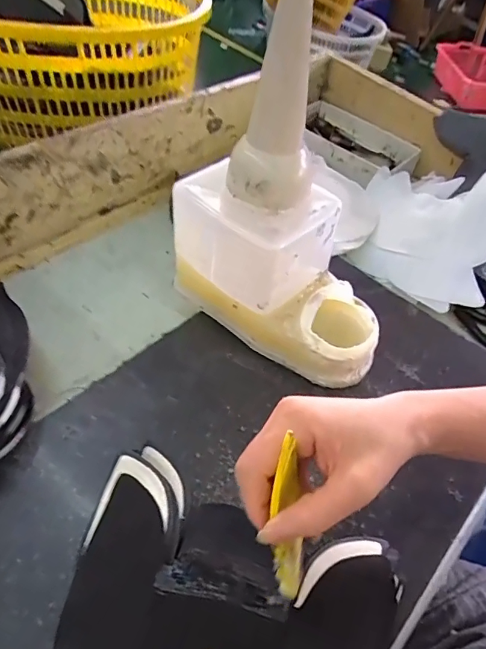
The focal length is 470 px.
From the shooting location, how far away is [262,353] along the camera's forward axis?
0.436 m

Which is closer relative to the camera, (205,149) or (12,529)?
(12,529)

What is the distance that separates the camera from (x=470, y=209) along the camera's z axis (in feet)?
1.797

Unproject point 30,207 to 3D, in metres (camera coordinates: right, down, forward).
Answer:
(-0.227, -0.124, 0.522)

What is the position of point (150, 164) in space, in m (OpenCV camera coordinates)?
(-0.114, -0.196, 0.603)

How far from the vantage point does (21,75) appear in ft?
3.264

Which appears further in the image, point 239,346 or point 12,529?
point 239,346

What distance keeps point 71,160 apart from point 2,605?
42.1cm

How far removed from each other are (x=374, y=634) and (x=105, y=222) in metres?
0.520

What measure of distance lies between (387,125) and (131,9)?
0.935 m

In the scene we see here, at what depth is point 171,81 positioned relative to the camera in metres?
1.093

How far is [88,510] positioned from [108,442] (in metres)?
0.055

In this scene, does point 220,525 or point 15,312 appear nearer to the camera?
point 220,525

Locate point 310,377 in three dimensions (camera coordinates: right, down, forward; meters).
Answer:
(0.061, 0.048, 0.424)

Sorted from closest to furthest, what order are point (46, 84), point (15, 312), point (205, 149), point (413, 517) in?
point (413, 517)
point (15, 312)
point (205, 149)
point (46, 84)

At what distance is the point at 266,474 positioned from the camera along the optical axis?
0.246 m

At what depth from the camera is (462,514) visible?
1.178 ft

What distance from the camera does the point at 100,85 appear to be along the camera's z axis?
102.0cm

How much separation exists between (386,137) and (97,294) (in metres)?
0.496

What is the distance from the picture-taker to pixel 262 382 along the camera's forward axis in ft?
1.395

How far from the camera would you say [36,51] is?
0.970 meters

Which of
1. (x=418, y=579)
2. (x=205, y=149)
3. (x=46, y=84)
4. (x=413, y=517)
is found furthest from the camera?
(x=46, y=84)

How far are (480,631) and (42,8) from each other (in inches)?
53.84
